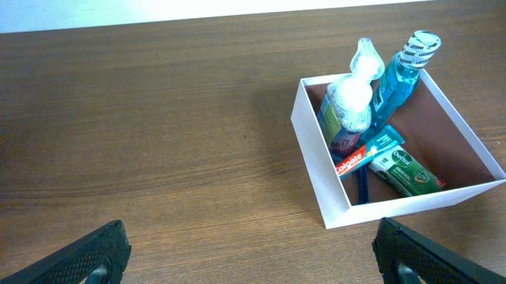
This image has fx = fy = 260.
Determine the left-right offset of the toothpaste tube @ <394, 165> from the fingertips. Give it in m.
Right 0.200 m
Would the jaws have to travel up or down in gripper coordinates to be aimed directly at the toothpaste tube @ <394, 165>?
Down
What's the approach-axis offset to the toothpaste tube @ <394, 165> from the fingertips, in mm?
243 mm
